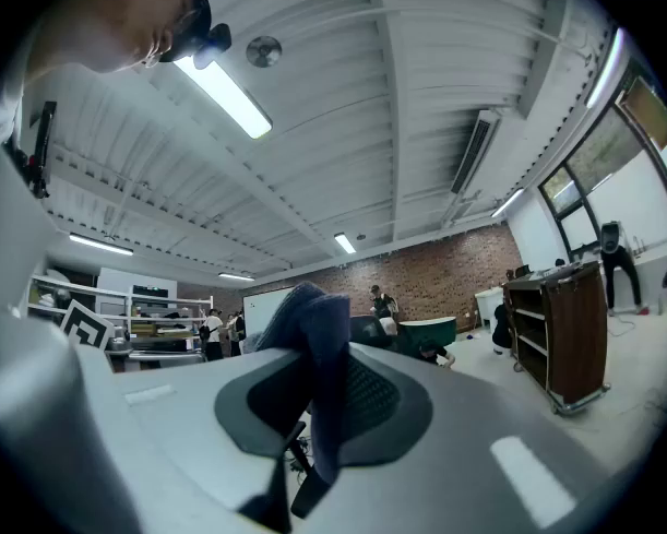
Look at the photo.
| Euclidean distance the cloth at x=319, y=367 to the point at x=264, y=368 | 1.4 inches |
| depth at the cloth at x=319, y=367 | 3.5 inches |
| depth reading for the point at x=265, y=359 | 2.9 inches |
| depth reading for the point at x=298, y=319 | 3.6 inches |
